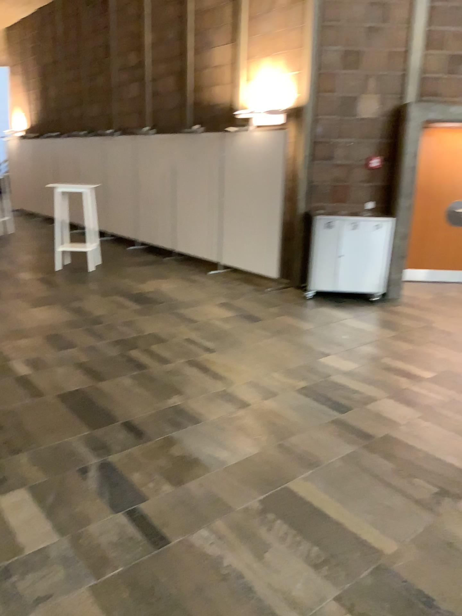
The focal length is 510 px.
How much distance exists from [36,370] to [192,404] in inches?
50.8

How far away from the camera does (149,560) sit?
205 cm

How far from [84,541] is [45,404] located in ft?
4.47

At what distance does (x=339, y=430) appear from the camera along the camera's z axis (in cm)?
311

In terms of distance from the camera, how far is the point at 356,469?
8.93 ft

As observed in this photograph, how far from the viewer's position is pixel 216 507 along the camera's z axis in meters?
2.38

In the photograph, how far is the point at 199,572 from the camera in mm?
2004

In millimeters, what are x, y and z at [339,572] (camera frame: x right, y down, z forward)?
(434, 1078, 2033)

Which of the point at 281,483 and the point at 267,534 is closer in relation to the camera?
the point at 267,534

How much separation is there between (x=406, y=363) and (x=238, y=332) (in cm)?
153

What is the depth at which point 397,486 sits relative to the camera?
259 centimetres

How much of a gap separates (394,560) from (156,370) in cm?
225

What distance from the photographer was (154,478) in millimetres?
2576

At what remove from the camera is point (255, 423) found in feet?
10.4

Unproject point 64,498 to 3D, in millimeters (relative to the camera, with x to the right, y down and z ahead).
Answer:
(-775, 925, 2404)

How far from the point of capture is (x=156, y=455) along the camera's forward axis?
2.80 meters

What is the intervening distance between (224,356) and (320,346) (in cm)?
90

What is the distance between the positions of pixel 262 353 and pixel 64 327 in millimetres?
1893

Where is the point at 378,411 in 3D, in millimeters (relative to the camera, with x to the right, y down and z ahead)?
(972, 725, 3367)
